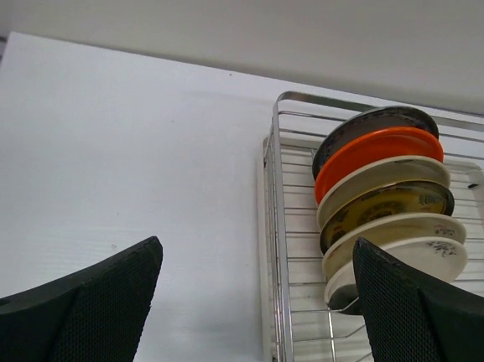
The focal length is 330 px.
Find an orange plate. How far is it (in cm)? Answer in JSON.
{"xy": [394, 142], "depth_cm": 33.4}
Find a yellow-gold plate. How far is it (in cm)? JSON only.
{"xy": [413, 196], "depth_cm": 34.9}
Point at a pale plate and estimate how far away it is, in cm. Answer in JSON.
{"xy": [403, 168], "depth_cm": 32.6}
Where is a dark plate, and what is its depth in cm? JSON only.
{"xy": [392, 116], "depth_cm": 33.6}
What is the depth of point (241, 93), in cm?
49.7
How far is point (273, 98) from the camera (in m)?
0.513
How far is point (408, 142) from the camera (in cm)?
33.8
